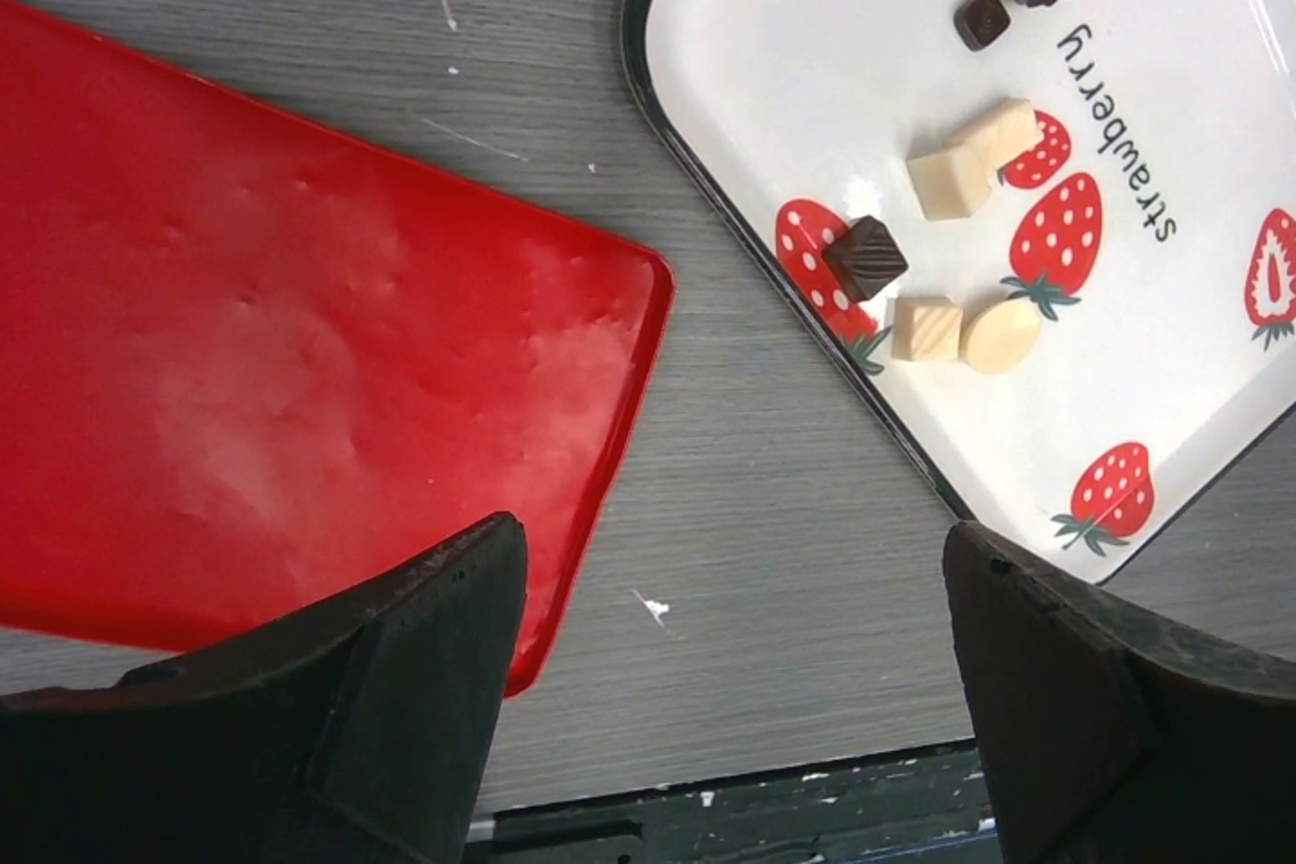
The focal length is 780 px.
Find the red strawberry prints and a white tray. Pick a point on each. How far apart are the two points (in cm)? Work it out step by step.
Red strawberry prints: at (1057, 231), depth ≈ 34.7 cm
White tray: at (1224, 107), depth ≈ 35.1 cm
Difference in the image plane ≈ 9.8 cm
Depth difference = 35.1 - 34.7 = 0.4 cm
Distance = √(difference in the image plane² + depth difference²) = √(9.8² + 0.4²) = 9.8 cm
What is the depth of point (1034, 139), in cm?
31.7
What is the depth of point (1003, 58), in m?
0.32
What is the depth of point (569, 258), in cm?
29.5
